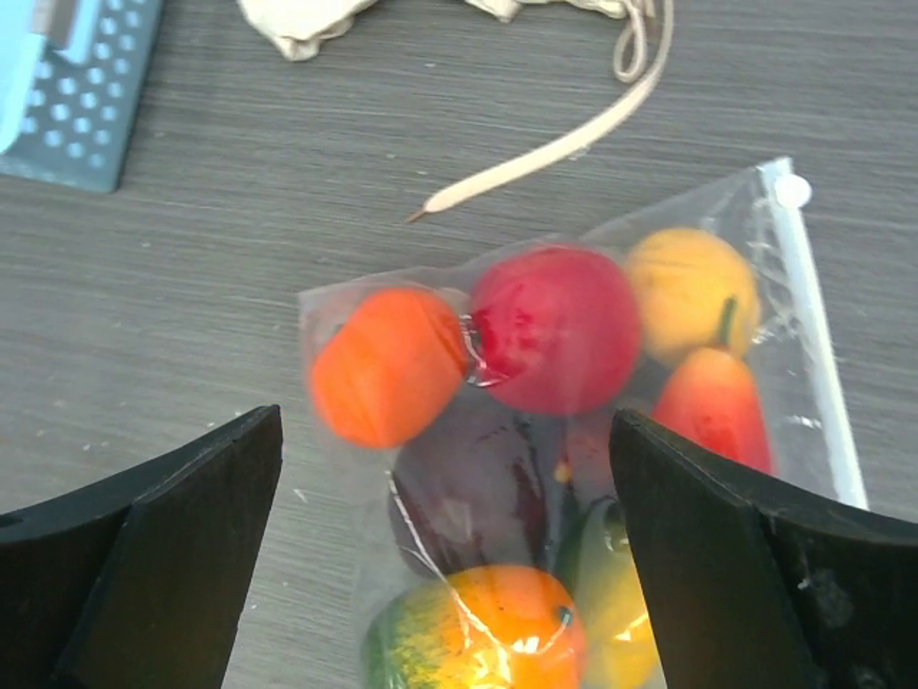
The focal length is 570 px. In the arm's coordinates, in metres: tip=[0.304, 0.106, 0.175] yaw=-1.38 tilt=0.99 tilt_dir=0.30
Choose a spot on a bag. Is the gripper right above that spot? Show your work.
Bag: pixel (451, 362)
Going straight down, the gripper lands at: (483, 416)
Gap right in the image ~ -0.012 m
Gap up in the image ~ 0.023 m
Image right, in the arm's axes = (cos(yaw), sin(yaw)) = (cos(-1.38), sin(-1.38)) = (0.190, -0.982)
Image up, in the arm's axes = (-sin(yaw), cos(yaw)) = (0.982, 0.190)
Move = gap right * image right + gap up * image up = -0.012 * (0.190, -0.982) + 0.023 * (0.982, 0.190) = (0.020, 0.016) m
Target = tip + move = (0.304, 0.106) + (0.020, 0.016) = (0.324, 0.122) m
Length of the move = sqrt(0.020**2 + 0.016**2) = 0.026 m
Lined up (within 0.02 m)? 0.026 >= 0.02, so no
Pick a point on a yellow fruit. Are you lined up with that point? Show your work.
Yellow fruit: pixel (683, 272)
Going straight down, the gripper lands at: (483, 416)
Gap right in the image ~ 0.086 m
Gap up in the image ~ 0.061 m
Image right, in the arm's axes = (cos(yaw), sin(yaw)) = (cos(-1.38), sin(-1.38)) = (0.190, -0.982)
Image up, in the arm's axes = (-sin(yaw), cos(yaw)) = (0.982, 0.190)
Move = gap right * image right + gap up * image up = 0.086 * (0.190, -0.982) + 0.061 * (0.982, 0.190) = (0.076, -0.073) m
Target = tip + move = (0.304, 0.106) + (0.076, -0.073) = (0.380, 0.033) m
Length of the move = sqrt(0.076**2 + (-0.073)**2) = 0.105 m
Lined up (within 0.02 m)? 0.105 >= 0.02, so no
